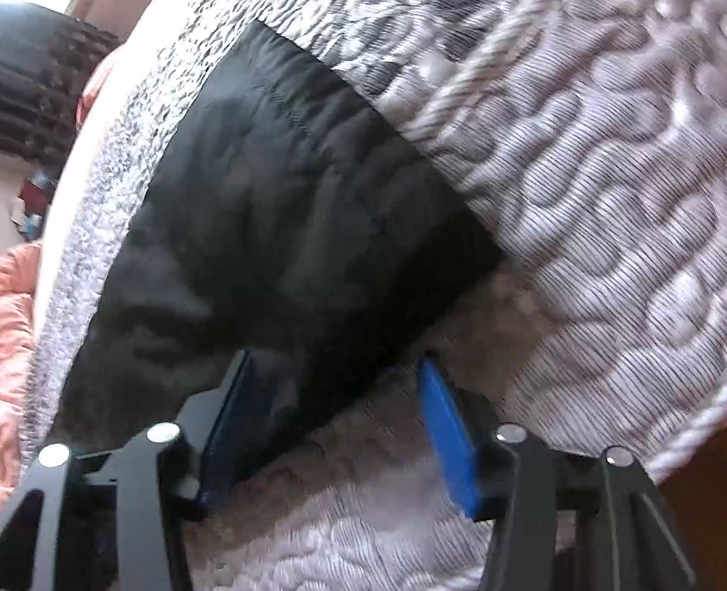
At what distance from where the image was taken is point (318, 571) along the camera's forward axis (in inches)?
5.29

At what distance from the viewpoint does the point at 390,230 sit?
0.119 meters

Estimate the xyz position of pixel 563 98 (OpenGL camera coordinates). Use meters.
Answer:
(0.074, 0.069, -0.113)

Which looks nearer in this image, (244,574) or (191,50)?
(244,574)

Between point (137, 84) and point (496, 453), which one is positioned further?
point (137, 84)

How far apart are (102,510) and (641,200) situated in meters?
0.162

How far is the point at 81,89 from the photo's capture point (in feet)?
6.651

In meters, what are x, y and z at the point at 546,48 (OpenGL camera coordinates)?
(0.075, 0.095, -0.118)

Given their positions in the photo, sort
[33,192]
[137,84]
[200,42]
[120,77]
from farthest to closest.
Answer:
[33,192], [120,77], [137,84], [200,42]

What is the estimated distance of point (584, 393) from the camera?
0.095 m

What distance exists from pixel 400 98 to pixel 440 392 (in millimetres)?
132

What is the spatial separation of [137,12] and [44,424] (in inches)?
110.59

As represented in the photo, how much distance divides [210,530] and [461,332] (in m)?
0.183

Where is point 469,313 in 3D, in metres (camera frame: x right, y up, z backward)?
(0.035, -0.006, -0.124)

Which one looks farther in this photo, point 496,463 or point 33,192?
point 33,192

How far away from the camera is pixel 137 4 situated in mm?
1822

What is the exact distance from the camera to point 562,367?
101 millimetres

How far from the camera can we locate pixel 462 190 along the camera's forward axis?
0.434 feet

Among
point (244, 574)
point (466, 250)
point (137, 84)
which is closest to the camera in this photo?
point (466, 250)

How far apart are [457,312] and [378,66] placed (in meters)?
0.132

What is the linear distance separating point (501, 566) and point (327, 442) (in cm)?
11.0

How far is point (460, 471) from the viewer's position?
76 mm

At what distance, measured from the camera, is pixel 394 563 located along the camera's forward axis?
11.7 cm
